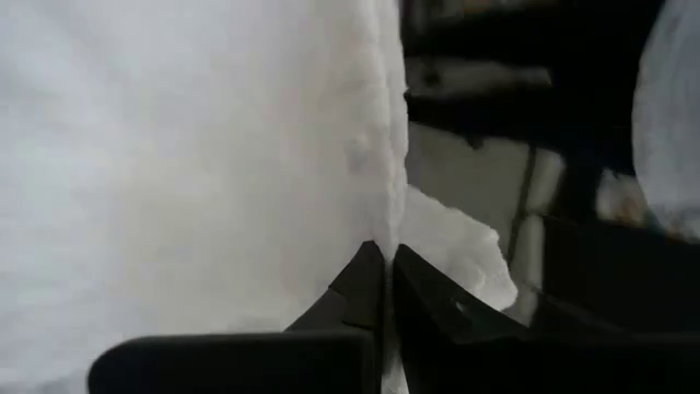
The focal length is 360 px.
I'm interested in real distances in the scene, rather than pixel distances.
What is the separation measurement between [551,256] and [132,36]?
6.029 feet

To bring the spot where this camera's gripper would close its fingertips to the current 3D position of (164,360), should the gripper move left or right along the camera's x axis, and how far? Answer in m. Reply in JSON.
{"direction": "left", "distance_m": 0.029}

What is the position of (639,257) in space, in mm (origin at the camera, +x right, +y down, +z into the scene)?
(1139, 226, 1393)

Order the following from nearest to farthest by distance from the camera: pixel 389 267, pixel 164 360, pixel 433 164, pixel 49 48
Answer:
pixel 164 360 < pixel 389 267 < pixel 49 48 < pixel 433 164

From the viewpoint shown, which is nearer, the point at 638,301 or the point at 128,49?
the point at 128,49

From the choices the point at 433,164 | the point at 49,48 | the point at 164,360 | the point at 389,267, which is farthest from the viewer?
the point at 433,164

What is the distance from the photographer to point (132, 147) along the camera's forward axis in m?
0.23

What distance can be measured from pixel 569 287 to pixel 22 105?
1.88m

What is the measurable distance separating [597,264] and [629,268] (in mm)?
112

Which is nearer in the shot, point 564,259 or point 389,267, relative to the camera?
point 389,267

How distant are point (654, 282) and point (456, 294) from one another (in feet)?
5.70

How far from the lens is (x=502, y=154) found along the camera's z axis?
1.48 meters

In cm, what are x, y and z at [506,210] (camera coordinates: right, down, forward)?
(69.7, 4.4, 159.9)

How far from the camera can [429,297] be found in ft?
0.23

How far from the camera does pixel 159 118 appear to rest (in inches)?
9.33

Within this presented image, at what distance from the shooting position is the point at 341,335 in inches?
1.42

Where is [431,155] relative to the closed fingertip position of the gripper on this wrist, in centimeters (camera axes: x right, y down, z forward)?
(27.0, -18.0, 115.6)

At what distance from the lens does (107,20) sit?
20.5 centimetres

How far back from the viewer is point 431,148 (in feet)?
4.13

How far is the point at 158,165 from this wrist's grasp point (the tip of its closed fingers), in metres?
0.20

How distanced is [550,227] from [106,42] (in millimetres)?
1825

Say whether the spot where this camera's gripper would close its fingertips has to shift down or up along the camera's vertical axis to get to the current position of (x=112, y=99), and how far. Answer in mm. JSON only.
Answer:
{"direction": "up", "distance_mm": 83}

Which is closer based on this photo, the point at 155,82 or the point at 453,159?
the point at 155,82

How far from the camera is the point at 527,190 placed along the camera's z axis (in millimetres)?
1654

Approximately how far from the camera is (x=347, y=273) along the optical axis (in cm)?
8.5

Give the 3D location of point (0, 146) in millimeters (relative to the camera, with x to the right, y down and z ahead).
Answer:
(-198, -31, 197)

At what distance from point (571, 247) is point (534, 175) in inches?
14.32
